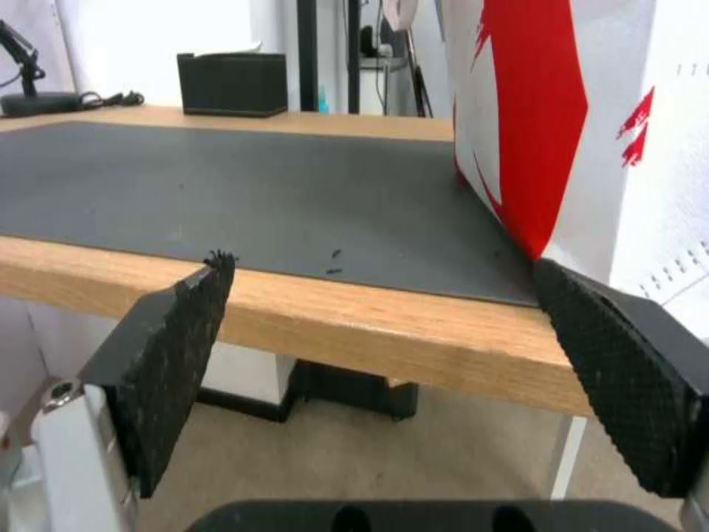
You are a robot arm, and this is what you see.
[request] How far away from the viewer does the bag located at <576, 125> sit? In centimetres, please. A rough figure will do.
[reply] around 18 centimeters
[request] Checking: how far is the spot at <378, 55> from my camera right now? In centimetres, please. A rough figure will do.
[reply] around 197 centimeters
[request] How much distance separates the camera from the black tissue box located at <233, 83>? In centimetres, please. A rough figure will do.
[reply] around 75 centimeters
[request] In this picture, how far from the camera is the spot at <572, 93>? In centimetres, please. A rough figure will do.
[reply] around 17 centimeters
[request] Of the spot at <425, 328> and the spot at <165, 388>, which one is farther from the camera?
[reply] the spot at <425, 328>
[request] distance the bag located at <576, 125> and the black tissue box located at <233, 83>
In centimetres, please. A rough figure will do.
[reply] around 72 centimeters
[request] Please give distance of the spot at <378, 55> from the spot at <176, 509>. In centimetres, please. A rough figure will do.
[reply] around 181 centimeters
[request] So how far away from us is the spot at <198, 454> in this picture? In centimetres, please. A rough figure will do.
[reply] around 113 centimeters
